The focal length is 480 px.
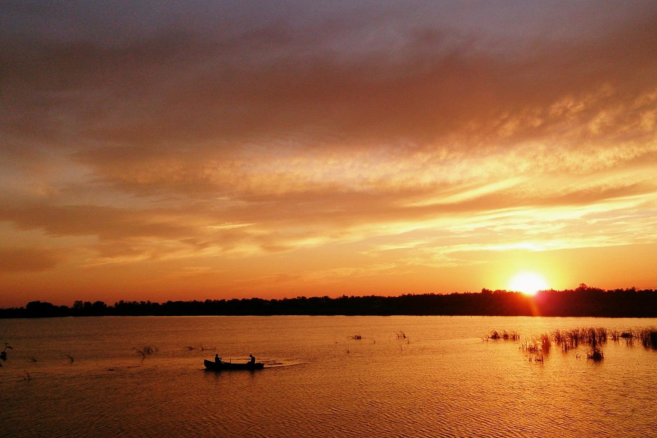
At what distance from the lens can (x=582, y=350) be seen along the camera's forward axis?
47.9 m

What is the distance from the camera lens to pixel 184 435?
22.7 metres

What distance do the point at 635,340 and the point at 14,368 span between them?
64.3 meters

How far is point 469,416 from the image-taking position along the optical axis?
78.8ft

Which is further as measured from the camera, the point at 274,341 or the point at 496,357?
the point at 274,341

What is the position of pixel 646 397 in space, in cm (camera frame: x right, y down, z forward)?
(1786, 1000, 2673)

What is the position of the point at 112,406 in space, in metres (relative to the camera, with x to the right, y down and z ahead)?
(-13.09, 11.35, 29.57)

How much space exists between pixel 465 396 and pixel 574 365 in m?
15.2

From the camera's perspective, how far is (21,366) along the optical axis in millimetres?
48483

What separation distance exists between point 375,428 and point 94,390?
22.9 metres

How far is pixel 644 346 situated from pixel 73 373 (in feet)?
181

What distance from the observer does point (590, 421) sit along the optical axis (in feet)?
73.7

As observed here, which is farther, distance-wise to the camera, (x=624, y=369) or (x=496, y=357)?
(x=496, y=357)

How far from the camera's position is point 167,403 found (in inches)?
1174

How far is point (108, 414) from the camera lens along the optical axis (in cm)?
2741

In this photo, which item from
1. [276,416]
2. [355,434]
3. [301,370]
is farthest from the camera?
[301,370]

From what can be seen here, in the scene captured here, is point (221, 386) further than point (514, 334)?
No

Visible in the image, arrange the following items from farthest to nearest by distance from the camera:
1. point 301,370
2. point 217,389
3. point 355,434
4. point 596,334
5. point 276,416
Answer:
point 596,334 → point 301,370 → point 217,389 → point 276,416 → point 355,434

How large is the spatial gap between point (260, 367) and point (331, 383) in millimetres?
10276

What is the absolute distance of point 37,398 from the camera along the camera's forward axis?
3251cm

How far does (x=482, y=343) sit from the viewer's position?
60766 mm

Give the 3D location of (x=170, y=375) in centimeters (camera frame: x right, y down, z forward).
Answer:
(-1328, 1326, 4105)

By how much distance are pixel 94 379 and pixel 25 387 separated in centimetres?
497
